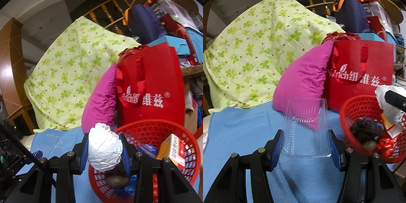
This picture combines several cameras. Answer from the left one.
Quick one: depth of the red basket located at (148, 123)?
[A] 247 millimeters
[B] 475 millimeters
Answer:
[A]
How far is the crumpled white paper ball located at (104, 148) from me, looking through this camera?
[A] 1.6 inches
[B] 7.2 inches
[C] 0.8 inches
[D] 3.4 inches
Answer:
[D]
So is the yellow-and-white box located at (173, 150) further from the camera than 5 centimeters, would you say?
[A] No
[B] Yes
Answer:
[B]
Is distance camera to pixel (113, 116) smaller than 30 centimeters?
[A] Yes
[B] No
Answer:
[B]
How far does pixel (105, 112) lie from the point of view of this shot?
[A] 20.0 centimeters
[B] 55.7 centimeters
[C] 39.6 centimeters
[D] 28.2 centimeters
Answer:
[C]
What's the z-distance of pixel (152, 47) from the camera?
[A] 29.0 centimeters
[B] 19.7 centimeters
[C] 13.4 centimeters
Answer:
[B]
